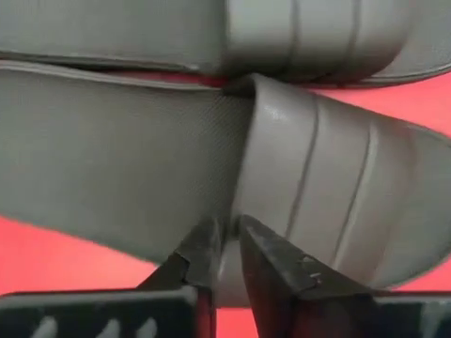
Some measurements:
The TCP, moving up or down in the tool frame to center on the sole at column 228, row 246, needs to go 0.011 meters down.
